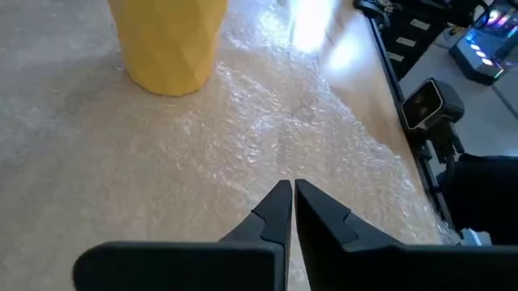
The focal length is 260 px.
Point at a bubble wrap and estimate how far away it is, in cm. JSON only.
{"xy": [133, 165], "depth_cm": 17.8}
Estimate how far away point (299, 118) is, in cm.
25.3
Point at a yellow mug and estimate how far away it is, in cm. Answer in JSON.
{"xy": [167, 28], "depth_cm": 17.1}
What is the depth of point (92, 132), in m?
0.18
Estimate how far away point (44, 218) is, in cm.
14.4
